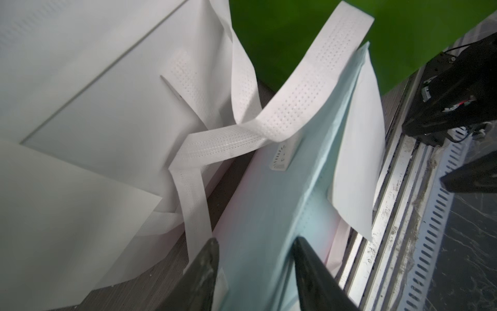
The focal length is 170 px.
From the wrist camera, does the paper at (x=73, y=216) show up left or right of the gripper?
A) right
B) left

B) left

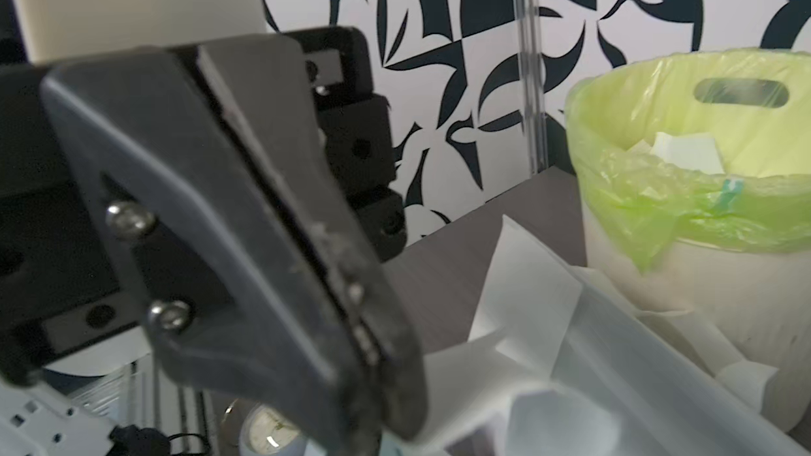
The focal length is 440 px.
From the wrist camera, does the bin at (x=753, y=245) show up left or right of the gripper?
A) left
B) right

B) right

